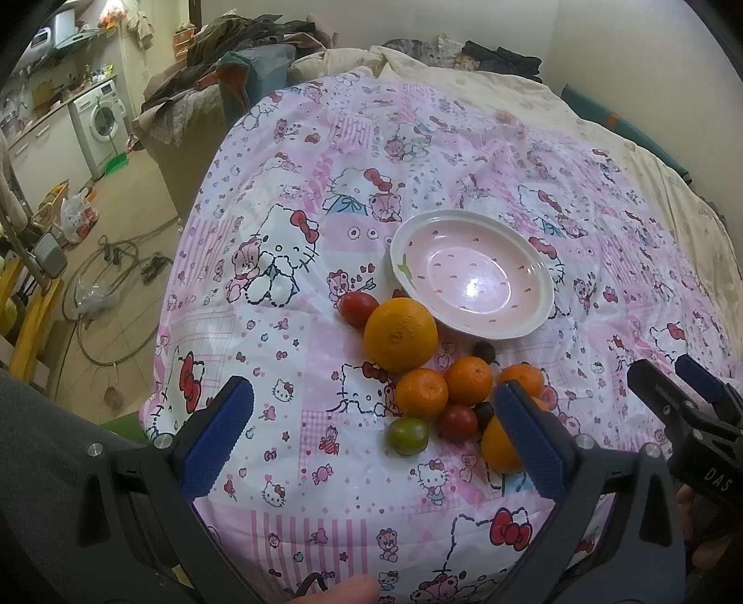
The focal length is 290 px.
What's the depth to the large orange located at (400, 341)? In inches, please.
9

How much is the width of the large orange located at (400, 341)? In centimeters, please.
6

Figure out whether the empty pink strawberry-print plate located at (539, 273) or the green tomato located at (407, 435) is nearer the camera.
green tomato

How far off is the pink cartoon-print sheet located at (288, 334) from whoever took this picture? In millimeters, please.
242

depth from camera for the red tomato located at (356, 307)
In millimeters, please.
257

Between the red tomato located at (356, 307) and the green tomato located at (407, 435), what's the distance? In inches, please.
5

